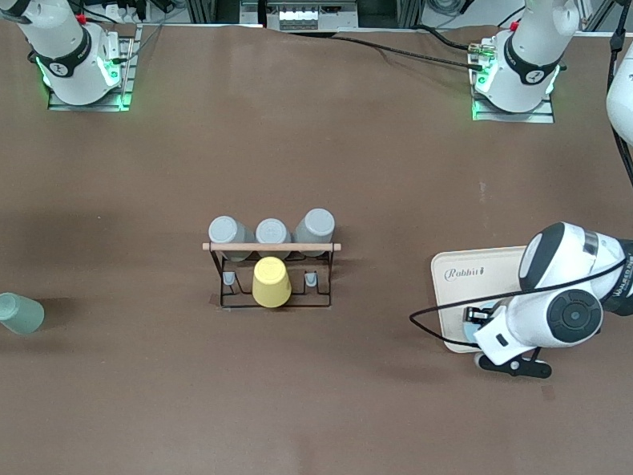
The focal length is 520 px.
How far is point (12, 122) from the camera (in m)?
1.259
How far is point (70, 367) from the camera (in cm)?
106.4
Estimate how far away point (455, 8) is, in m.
2.242
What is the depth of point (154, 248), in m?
1.151
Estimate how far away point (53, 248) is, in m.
1.150
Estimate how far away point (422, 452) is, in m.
1.012
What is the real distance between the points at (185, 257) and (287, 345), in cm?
29.7
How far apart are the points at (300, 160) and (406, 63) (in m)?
0.386
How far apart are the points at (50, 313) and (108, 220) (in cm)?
23.8
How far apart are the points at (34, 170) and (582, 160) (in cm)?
127.2
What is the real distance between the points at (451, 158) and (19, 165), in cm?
100.9
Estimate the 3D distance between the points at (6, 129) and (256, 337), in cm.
79.8
